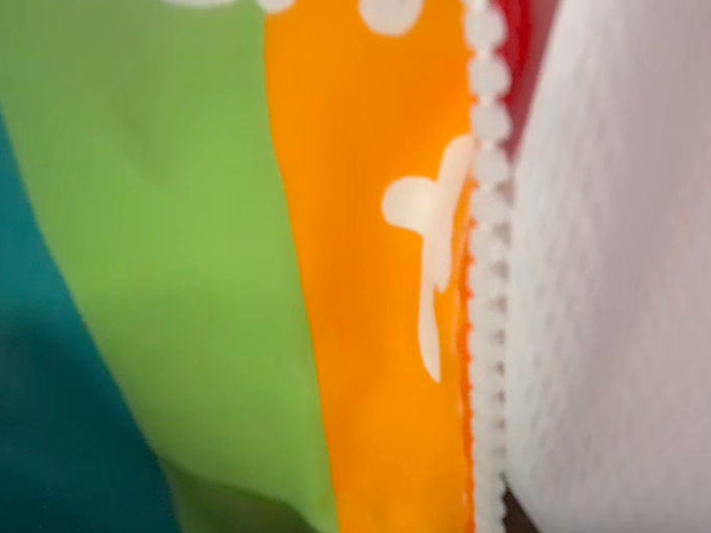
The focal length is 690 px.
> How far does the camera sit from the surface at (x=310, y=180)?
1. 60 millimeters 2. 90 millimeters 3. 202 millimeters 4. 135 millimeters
2. 90 millimeters
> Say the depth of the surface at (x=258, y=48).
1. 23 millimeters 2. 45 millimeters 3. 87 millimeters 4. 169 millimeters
3. 87 millimeters
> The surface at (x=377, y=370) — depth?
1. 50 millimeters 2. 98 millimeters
2. 98 millimeters
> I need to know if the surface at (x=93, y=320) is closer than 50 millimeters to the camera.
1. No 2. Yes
1. No
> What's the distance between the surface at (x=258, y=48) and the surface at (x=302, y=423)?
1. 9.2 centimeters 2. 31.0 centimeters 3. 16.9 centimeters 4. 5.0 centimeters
4. 5.0 centimeters
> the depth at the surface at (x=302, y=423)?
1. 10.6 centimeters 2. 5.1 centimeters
1. 10.6 centimeters
